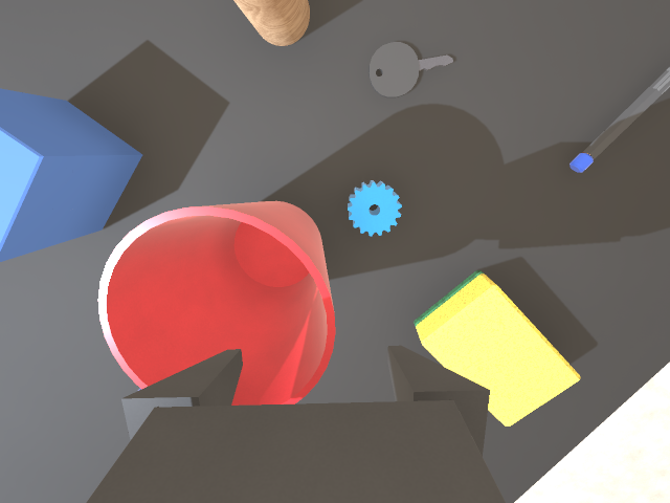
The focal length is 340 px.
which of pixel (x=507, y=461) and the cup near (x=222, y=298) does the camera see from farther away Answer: The more distant is pixel (x=507, y=461).
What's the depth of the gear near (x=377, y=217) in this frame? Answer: About 20.0 centimetres from the camera.
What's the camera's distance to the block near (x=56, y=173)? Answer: Estimated at 15.6 centimetres.
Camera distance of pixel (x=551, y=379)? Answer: It's roughly 21.3 centimetres from the lens.
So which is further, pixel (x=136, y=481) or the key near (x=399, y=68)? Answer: The key near (x=399, y=68) is more distant.
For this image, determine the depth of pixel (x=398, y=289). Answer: 23.2 centimetres or so.
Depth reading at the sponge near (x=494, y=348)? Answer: Depth: 20.9 centimetres.
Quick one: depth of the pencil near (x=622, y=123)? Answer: 18.9 centimetres.
